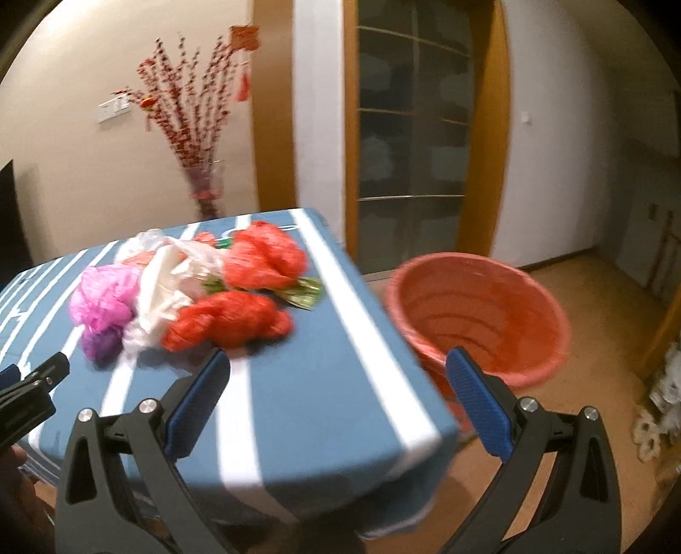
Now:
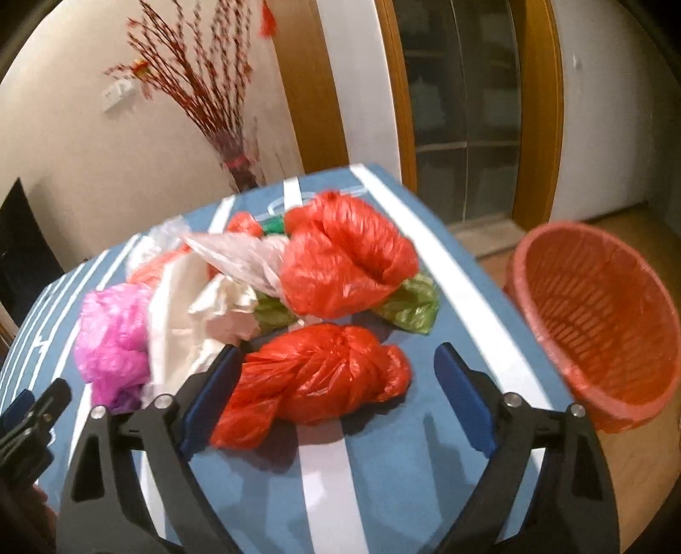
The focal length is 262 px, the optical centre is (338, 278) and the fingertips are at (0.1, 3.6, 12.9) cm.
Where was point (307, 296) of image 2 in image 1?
[237, 274]
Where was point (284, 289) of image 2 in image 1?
[224, 271]
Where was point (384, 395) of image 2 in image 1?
[271, 330]
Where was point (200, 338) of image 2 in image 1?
[174, 290]
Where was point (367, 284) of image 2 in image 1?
[273, 273]
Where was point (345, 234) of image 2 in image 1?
[264, 244]
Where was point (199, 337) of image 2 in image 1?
[173, 289]
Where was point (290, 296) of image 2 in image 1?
[227, 274]
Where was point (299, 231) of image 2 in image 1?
[238, 240]
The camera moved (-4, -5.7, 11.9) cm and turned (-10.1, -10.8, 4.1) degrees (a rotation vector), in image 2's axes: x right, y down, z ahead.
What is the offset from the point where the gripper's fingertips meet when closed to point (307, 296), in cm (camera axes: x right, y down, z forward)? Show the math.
Match in image 1: (237, 274)
Lens distortion: small
Corrected for the turn = (237, 274) rotated by (10.1, 10.8, -4.1) degrees = (288, 234)
Parallax in y = 234 - 296 = -62 px
Pixels from centre = 234 - 278 = -44 px
Depth = (focal length * move down - pixels from centre * move ahead) / parallax = (262 * (-5.7) - (-44) * 11.9) / (-62) = (-1493.4 - (-523.6)) / (-62) = -969.8 / (-62) = 15.6 cm
Right of the camera = (x - centre x) * depth / focal length = (307 - 338) * 15.6 / 262 = -1.8 cm
Down from the camera = (y - centre y) * depth / focal length = (296 - 278) * 15.6 / 262 = 1.1 cm
From the fingertips = (right, down, depth) - fingertips = (-1.8, 1.1, 15.6) - (0.1, 3.6, 12.9) = (-1.9, -2.5, 2.7) cm
Between the fingers? no
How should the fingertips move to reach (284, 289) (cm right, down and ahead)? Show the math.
Match in image 1: (224, 271)
Lens distortion: small
Corrected for the turn = (224, 271) rotated by (10.1, 10.8, -4.1) degrees = (276, 232)
Parallax in y = 232 - 289 = -57 px
Pixels from centre = 232 - 278 = -46 px
Depth = (focal length * move down - pixels from centre * move ahead) / parallax = (262 * (-5.7) - (-46) * 11.9) / (-57) = (-1493.4 - (-547.4)) / (-57) = -946 / (-57) = 16.6 cm
Right of the camera = (x - centre x) * depth / focal length = (284 - 338) * 16.6 / 262 = -3.4 cm
Down from the camera = (y - centre y) * depth / focal length = (289 - 278) * 16.6 / 262 = 0.7 cm
From the fingertips = (right, down, depth) - fingertips = (-3.4, 0.7, 16.6) - (0.1, 3.6, 12.9) = (-3.5, -2.9, 3.7) cm
Between the fingers? no
